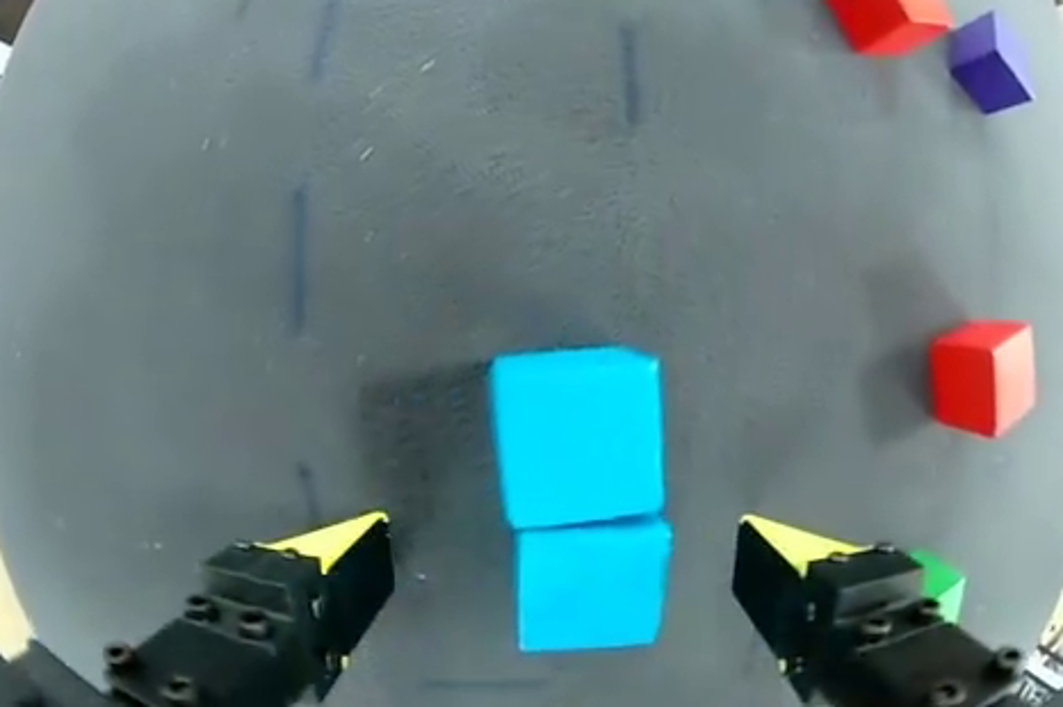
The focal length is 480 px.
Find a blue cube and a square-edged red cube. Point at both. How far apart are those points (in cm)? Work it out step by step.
Blue cube: at (573, 411), depth ≈ 8.4 cm
Square-edged red cube: at (888, 5), depth ≈ 9.2 cm
Offset in the image plane ≈ 15.1 cm
Depth offset = 9.2 - 8.4 = 0.8 cm
Total distance = sqrt(offset in the image plane^2 + depth offset^2) = sqrt(15.1^2 + 0.8^2) = 15.1 cm
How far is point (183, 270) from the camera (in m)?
0.10
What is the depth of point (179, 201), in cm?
9.8
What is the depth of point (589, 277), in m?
0.11
